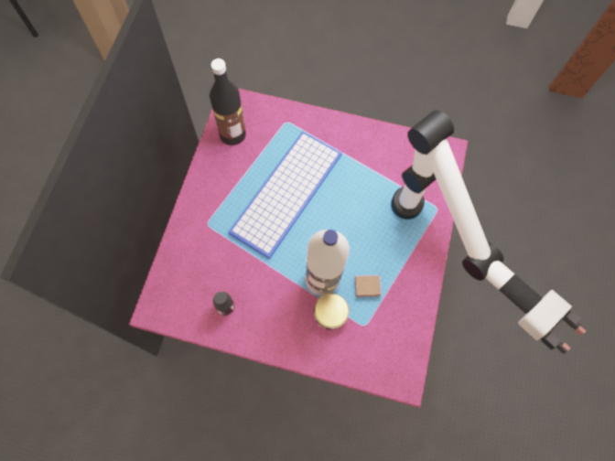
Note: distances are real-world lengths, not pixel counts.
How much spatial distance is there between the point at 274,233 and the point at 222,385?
0.95 meters

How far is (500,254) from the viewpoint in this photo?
48.45 inches

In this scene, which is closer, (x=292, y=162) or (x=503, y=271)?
(x=503, y=271)

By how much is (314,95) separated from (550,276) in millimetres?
1332

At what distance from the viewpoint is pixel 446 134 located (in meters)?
1.07

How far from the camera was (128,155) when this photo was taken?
1.37 metres

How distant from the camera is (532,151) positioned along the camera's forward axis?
2444mm

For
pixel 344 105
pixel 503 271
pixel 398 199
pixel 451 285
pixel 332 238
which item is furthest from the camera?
pixel 344 105

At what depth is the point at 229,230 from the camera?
1.35 metres

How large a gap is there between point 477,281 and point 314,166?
1129 mm

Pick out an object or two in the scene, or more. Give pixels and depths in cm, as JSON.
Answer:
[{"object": "bottle", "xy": [326, 261], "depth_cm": 107.3}, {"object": "can", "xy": [331, 311], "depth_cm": 125.7}, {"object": "box", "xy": [367, 285], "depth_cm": 129.5}]

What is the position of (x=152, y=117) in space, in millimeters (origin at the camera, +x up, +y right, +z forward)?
(318, -437, 1457)

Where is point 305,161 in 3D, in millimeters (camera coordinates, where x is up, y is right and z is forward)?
(187, -7, 1418)

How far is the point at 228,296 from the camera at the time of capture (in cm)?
121.9

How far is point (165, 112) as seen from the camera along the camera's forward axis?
1537 mm

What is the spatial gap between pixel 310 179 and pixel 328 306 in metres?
0.35

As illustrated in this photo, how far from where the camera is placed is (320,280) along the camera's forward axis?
1177 mm

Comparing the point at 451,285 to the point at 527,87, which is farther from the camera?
the point at 527,87
